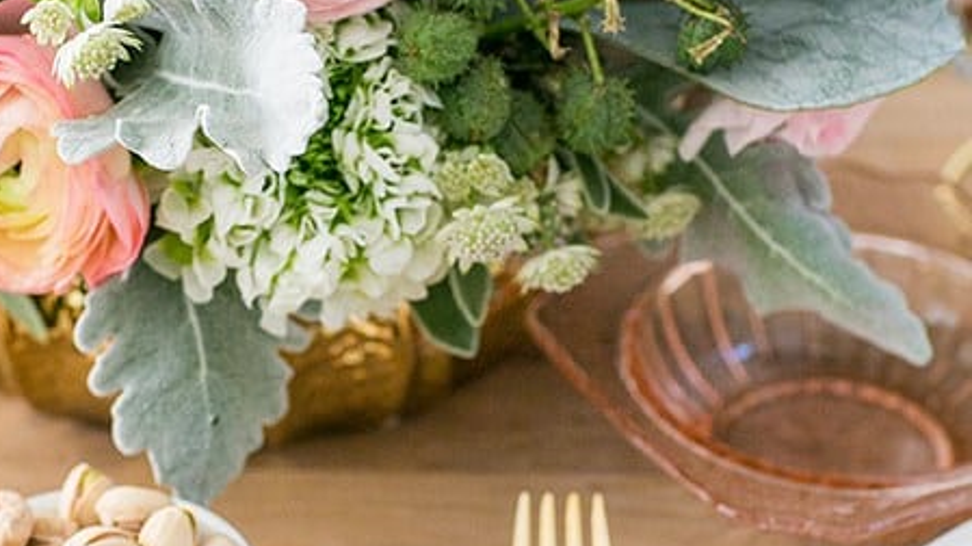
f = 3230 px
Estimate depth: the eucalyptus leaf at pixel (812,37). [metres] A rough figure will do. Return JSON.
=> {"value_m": 0.88}
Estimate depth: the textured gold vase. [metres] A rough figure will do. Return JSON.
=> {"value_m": 0.96}
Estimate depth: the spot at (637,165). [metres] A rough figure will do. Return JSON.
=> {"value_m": 0.92}
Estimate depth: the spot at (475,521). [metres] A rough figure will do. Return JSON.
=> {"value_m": 0.96}
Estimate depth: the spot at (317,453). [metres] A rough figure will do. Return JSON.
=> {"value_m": 0.99}
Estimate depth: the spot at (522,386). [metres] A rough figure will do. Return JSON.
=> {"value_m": 1.03}
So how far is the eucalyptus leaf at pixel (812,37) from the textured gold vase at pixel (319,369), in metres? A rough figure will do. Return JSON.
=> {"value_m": 0.18}
